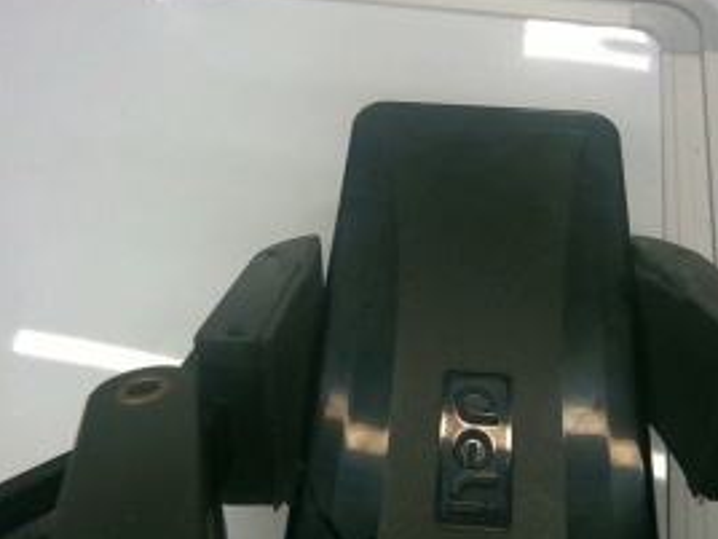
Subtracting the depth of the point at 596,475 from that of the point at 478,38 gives 84 mm.
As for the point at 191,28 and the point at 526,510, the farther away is the point at 191,28.
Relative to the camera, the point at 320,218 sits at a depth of 139 mm.
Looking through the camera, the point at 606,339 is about 82 mm away.
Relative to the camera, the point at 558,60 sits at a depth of 150 mm.
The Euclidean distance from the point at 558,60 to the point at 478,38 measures 22 mm.
